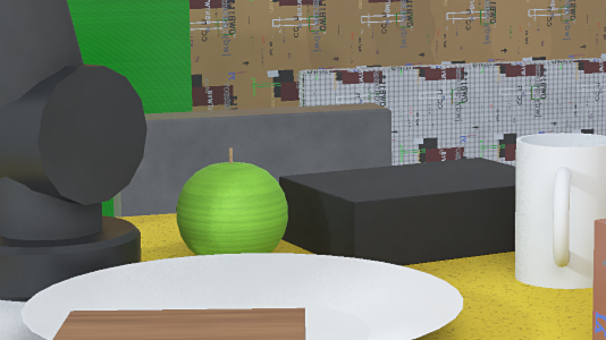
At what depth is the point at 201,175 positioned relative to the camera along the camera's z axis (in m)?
1.051

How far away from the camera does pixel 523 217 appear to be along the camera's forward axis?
3.274 feet

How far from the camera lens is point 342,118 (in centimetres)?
235.4

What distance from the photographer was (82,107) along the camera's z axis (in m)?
0.969

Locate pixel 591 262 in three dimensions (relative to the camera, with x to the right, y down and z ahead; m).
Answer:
(0.184, 0.059, 0.986)

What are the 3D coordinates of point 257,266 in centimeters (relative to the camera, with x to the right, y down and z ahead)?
(-2.9, 6.1, 98.4)

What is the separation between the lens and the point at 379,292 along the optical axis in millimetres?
931

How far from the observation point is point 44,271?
38.08 inches

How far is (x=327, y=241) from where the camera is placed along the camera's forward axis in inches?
42.41

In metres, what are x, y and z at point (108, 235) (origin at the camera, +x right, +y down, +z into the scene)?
(-0.125, 0.042, 1.002)

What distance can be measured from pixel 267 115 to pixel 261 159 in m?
0.067

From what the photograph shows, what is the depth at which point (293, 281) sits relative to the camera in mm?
967

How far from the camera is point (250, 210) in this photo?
103.2 centimetres
